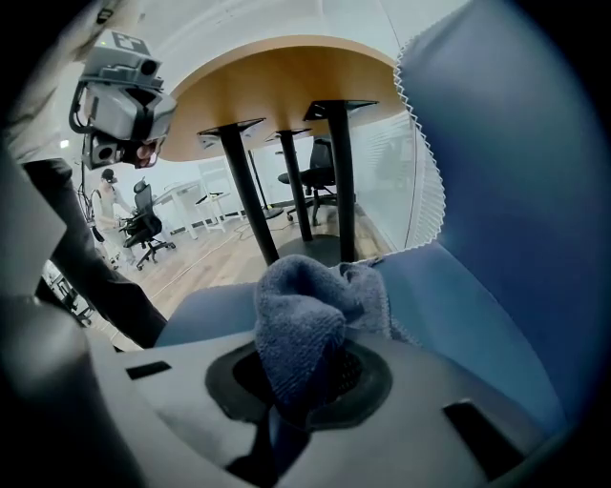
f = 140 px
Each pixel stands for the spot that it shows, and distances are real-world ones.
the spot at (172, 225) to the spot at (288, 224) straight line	2.653 m
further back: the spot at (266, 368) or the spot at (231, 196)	the spot at (231, 196)
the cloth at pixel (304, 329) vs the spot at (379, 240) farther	the spot at (379, 240)
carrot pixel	no carrot in view
